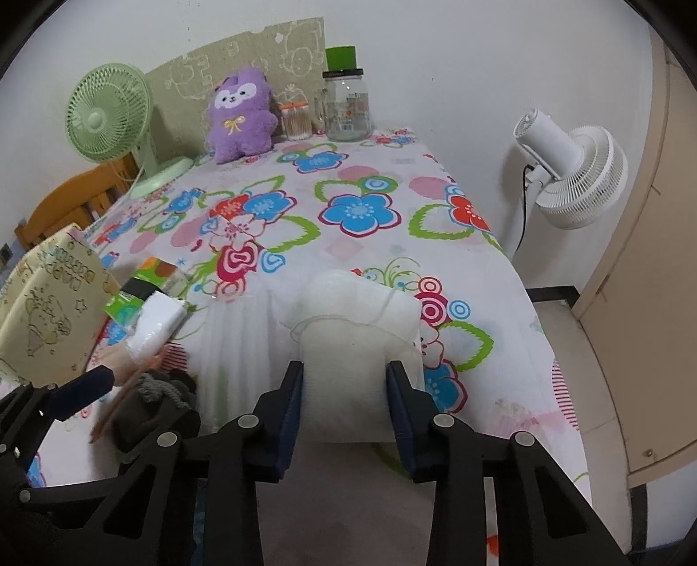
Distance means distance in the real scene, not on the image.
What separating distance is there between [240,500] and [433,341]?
140mm

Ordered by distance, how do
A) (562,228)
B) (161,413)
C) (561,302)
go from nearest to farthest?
(161,413)
(562,228)
(561,302)

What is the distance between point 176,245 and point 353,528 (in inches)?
12.24

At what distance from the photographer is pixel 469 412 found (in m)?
0.125

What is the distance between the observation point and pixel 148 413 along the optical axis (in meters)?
0.094

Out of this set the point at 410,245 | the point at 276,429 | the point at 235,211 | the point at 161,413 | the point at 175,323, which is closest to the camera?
the point at 276,429

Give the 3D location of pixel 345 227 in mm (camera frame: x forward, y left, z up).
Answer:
(250, 3, 51)

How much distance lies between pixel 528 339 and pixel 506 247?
0.789 m

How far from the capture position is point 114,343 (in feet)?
0.572

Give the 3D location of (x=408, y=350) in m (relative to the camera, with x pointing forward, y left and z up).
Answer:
(0.124, -0.028, -0.031)

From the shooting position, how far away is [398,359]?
11.8 cm

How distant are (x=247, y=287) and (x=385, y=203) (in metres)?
0.163

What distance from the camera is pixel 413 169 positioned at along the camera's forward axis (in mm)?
343

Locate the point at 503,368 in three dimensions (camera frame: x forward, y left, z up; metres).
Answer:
(0.140, -0.094, -0.050)

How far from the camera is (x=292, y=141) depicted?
50.0 centimetres

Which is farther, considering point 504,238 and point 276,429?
point 504,238

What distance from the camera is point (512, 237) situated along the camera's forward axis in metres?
0.778

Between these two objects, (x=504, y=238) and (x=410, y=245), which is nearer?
(x=410, y=245)

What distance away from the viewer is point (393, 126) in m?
0.530

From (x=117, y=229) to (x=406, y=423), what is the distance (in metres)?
0.529

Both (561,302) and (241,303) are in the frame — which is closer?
(241,303)

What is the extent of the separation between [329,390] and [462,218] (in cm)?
22.1

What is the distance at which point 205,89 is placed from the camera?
454 mm
